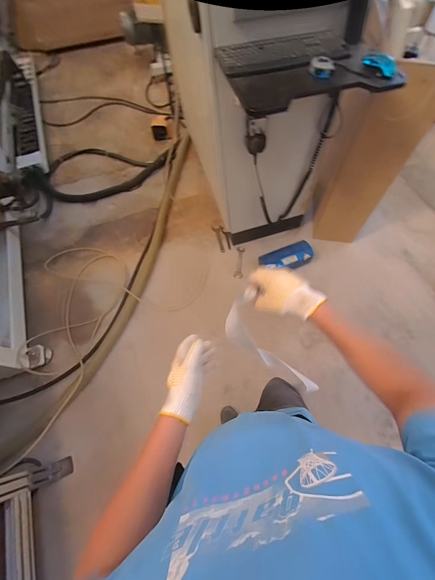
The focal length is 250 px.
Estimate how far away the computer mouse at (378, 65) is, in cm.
80.8
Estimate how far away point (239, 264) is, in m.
1.815
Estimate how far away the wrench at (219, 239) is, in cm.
192.4
